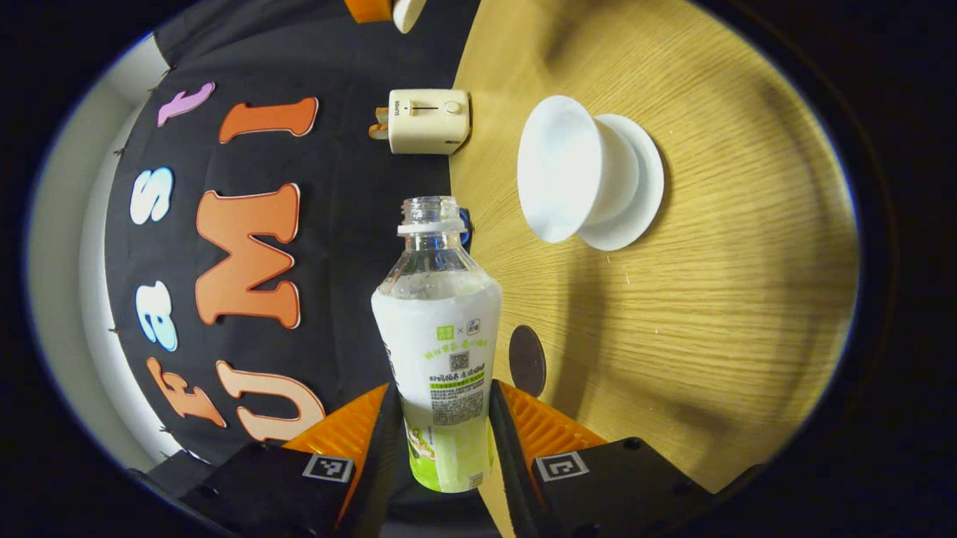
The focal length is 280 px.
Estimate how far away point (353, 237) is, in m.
0.596
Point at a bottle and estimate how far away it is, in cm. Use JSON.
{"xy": [438, 298], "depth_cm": 9.9}
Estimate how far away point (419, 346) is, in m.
0.101
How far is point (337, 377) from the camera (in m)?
0.560
